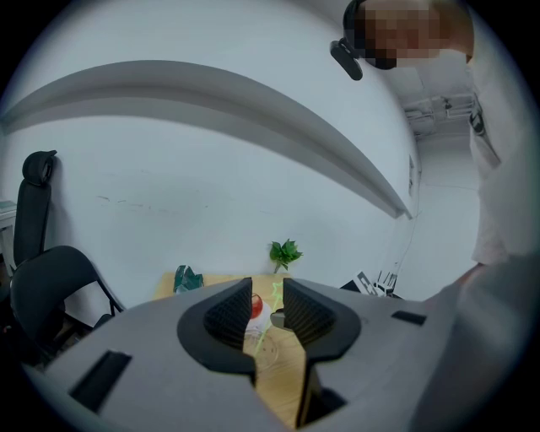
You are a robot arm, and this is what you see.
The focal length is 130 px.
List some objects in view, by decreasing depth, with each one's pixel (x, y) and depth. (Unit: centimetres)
green potted plant: [287, 253], 63.0 cm
red apple: [257, 304], 33.3 cm

